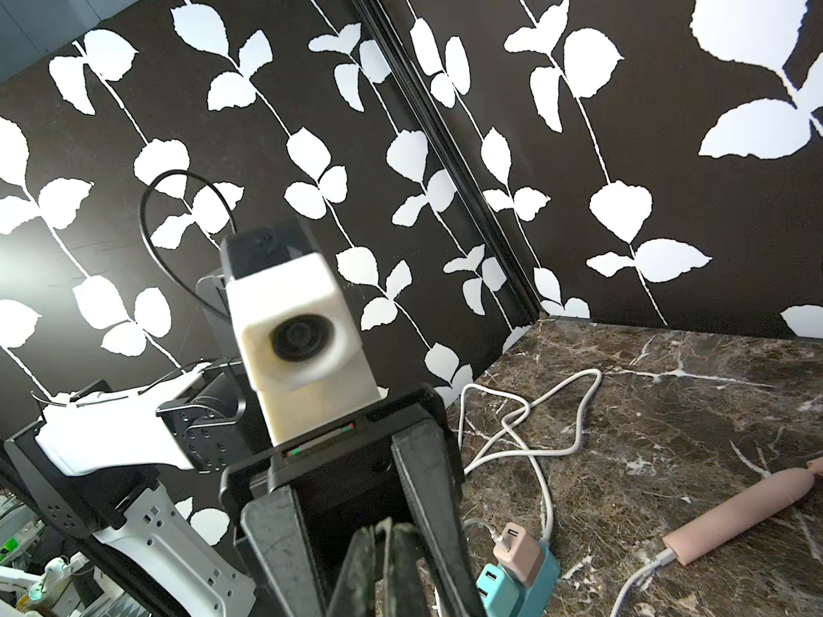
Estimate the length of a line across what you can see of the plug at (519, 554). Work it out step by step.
Actual span: about 4.4 cm
Edges: (505, 569), (534, 539)
Span in pixels = sqrt((534 - 505)^2 + (569 - 539)^2) = 42 px
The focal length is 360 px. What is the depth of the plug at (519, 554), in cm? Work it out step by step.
Distance = focal length * actual span / span in pixels = 360 * 4.4 / 42 = 37.7 cm
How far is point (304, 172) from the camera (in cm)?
73.1
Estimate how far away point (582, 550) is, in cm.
41.7
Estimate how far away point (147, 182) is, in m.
0.649
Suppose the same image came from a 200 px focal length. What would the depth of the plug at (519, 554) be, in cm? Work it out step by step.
Distance = focal length * actual span / span in pixels = 200 * 4.4 / 42 = 21.0 cm
